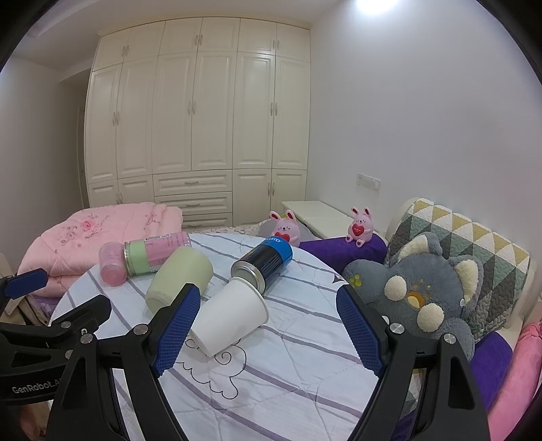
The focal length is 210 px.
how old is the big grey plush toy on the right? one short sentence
I can't tell the toy's age from a photo.
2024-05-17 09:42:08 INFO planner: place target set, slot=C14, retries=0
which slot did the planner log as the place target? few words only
Slot C14
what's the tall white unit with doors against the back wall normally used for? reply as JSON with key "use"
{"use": "storing clothes and household items"}
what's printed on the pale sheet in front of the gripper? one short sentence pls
It has thin dark stripes and a curly cloud-like outline drawing.
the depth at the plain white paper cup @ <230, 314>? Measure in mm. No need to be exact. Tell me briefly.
Close to 216 millimeters.
